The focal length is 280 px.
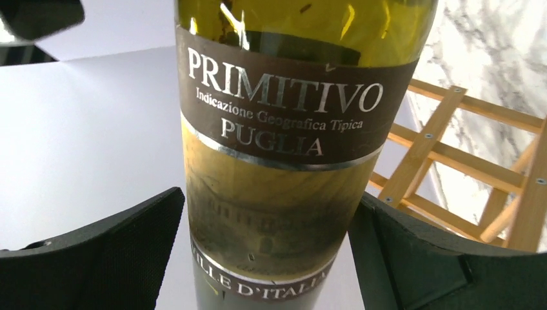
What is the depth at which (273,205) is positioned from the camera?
82 millimetres

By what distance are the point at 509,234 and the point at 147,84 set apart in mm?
797

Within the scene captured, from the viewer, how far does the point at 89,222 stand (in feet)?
2.057

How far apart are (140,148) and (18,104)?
37.7 centimetres

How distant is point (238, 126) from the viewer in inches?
2.76

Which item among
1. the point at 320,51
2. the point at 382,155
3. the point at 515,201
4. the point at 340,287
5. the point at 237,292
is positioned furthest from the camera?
the point at 382,155

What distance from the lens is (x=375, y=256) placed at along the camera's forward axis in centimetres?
10.6

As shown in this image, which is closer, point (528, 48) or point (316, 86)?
point (316, 86)

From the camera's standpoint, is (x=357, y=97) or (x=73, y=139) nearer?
(x=357, y=97)

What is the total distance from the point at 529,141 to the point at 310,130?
1.433ft

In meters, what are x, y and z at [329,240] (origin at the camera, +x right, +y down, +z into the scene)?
(0.019, 0.029, 0.100)

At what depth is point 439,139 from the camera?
0.319 metres

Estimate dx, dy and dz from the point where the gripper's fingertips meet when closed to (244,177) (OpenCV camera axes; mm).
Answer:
(-2, -14, -71)

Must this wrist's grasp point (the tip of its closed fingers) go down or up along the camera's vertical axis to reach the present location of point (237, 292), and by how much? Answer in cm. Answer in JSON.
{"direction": "down", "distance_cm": 3.4}

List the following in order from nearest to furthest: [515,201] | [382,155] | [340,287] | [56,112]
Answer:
[515,201] → [340,287] → [382,155] → [56,112]

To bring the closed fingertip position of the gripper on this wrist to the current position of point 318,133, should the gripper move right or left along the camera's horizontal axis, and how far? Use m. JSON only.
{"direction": "right", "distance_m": 0.018}

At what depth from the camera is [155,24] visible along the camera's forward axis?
715mm

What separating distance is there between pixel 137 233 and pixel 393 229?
0.290ft

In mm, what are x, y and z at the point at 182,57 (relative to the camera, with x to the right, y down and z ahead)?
(-24, -26, 72)

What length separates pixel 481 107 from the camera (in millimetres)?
348

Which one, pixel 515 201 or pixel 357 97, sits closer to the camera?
pixel 357 97

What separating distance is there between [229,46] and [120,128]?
75.4cm

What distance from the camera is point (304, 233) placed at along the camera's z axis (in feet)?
0.300

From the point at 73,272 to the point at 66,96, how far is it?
0.874m

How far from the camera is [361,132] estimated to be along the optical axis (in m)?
0.075

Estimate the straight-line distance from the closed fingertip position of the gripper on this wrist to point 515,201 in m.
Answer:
0.281

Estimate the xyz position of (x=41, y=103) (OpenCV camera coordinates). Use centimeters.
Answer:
(-62.8, -14.6, 74.0)
